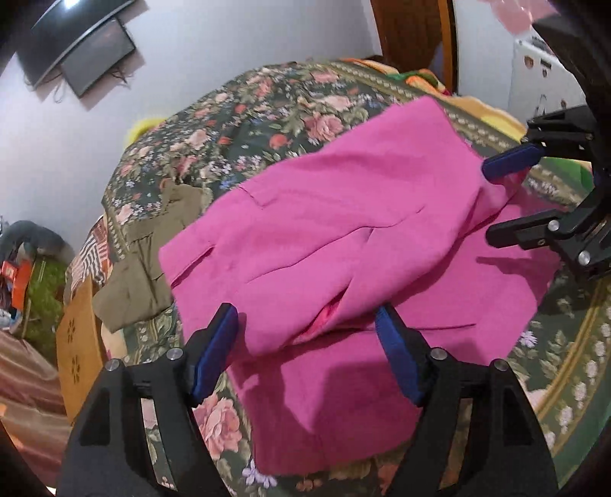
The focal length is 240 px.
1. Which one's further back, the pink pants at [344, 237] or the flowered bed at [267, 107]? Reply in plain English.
The flowered bed lies farther out.
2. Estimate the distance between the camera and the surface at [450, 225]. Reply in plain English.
About 124 millimetres.
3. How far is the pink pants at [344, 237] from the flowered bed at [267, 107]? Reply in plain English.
They're about 374 millimetres apart.
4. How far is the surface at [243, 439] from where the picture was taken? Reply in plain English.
Somewhere near 125 millimetres.
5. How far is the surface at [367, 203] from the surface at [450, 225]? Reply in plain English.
They're about 68 millimetres apart.
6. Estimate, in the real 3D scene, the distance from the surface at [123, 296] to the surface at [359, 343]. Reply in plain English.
It's about 425 millimetres.
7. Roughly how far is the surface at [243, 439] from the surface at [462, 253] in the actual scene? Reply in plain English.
It's about 209 millimetres.
